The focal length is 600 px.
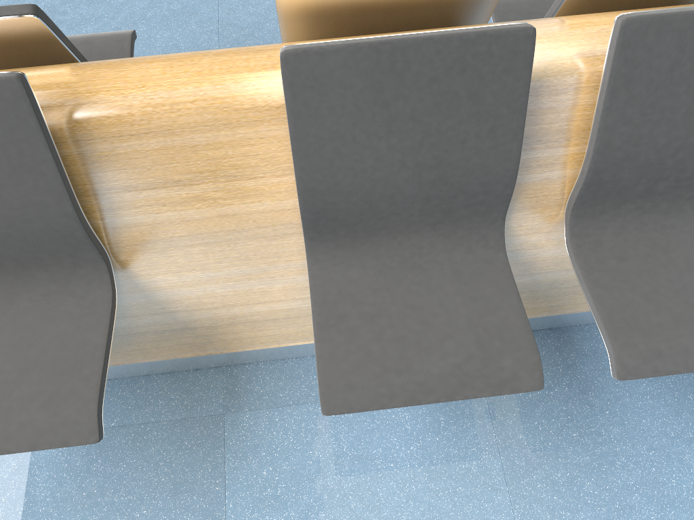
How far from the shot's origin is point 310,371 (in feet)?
5.72

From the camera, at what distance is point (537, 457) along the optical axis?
161cm

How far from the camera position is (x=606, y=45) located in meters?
1.27

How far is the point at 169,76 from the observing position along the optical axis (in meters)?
1.24

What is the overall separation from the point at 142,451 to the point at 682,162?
5.05ft

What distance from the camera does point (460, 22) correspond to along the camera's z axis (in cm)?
141

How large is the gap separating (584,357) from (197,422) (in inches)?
44.2

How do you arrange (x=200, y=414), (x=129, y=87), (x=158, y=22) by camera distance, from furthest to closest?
1. (x=158, y=22)
2. (x=200, y=414)
3. (x=129, y=87)

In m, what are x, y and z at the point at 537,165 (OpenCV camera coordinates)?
(0.45, -0.22, 1.41)

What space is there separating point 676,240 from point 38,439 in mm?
1548

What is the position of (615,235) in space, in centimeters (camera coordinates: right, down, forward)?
(67, -6, 149)

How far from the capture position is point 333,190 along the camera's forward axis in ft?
4.31

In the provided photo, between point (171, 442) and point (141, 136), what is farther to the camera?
point (171, 442)

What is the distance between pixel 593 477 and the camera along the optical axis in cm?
158

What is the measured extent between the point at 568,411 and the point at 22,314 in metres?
1.44

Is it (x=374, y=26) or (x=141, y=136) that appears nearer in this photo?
(x=141, y=136)

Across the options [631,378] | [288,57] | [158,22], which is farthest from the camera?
[158,22]

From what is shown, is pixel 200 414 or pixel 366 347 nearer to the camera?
pixel 366 347

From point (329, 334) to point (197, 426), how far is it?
563 mm

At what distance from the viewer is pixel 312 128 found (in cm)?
122

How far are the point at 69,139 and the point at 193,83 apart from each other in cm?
29

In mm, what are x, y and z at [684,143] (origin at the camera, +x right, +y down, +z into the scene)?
(743, -258, 1325)

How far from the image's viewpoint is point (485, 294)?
55.8 inches
